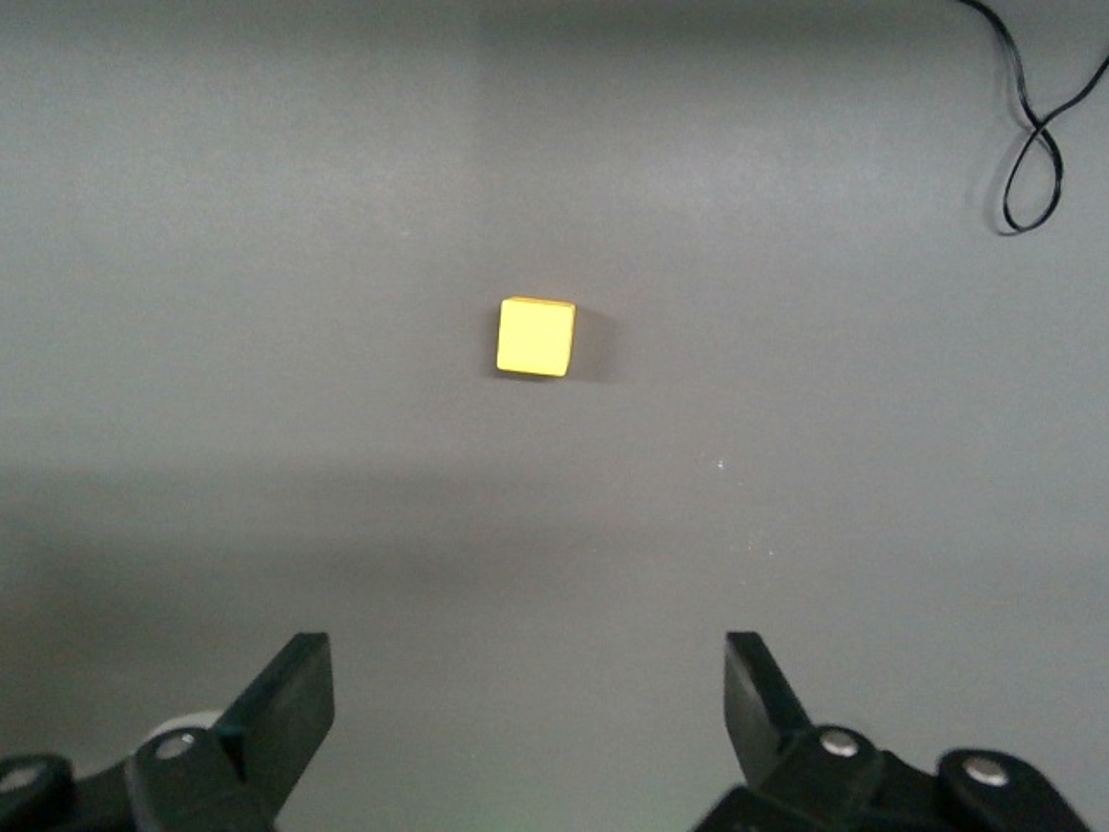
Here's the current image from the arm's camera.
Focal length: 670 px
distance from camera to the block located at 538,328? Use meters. 0.486 meters
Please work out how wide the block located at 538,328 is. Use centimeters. 5.1 centimeters
